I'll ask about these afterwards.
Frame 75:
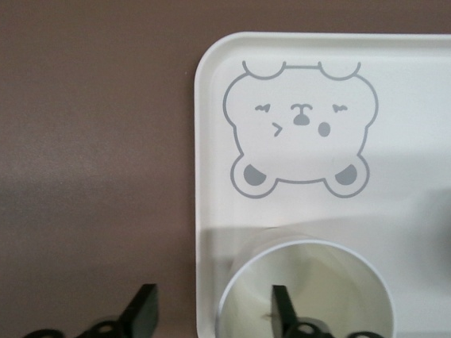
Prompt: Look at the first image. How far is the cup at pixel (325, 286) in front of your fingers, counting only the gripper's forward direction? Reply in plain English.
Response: Approximately 0.037 metres.

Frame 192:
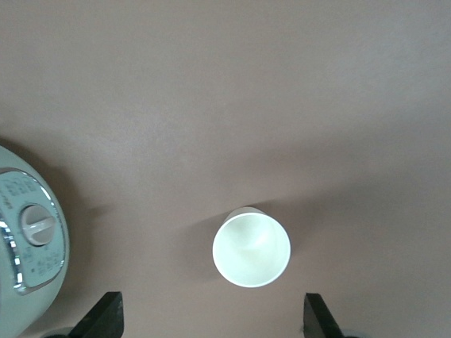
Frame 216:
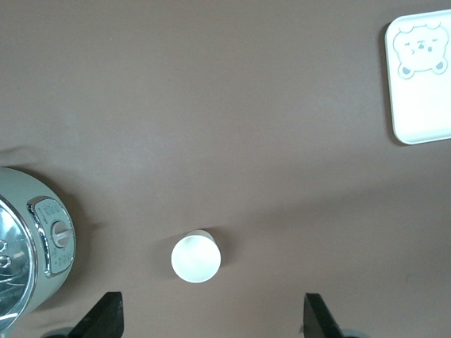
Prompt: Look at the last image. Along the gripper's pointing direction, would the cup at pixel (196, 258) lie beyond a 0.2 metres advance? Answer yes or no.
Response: yes

